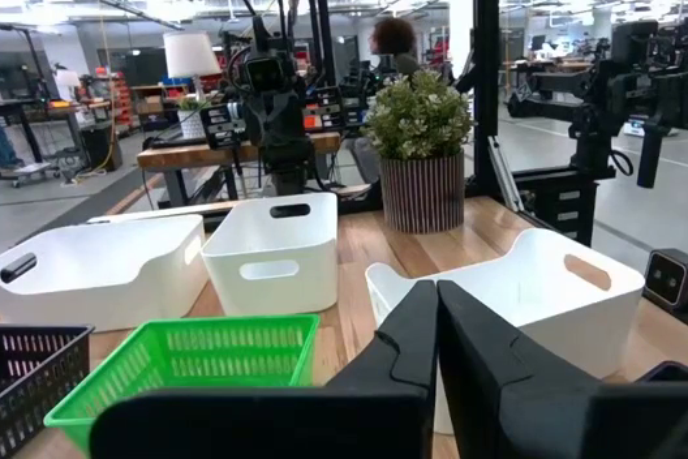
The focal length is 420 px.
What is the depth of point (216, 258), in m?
0.429
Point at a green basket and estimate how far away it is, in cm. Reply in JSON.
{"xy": [223, 352], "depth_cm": 37.6}
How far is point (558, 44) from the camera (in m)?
4.244
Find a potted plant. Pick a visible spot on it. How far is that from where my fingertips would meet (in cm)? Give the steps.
Where the fingertips would meet: pixel (440, 301), depth ≈ 11.0 cm
Potted plant: pixel (417, 118), depth ≈ 60.0 cm
Forward = object depth - fingertip depth = 60.0 - 11.0 = 49.0 cm
Right of the fingertips ≈ 1.3 cm
Down from the fingertips ≈ -17.5 cm
Straight-line distance = sqrt(forward^2 + right^2 + down^2) = sqrt(49.0^2 + 1.3^2 + (-17.5)^2) = 52.0 cm
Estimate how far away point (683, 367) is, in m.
0.273
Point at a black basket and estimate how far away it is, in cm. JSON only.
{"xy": [24, 398], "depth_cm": 32.7}
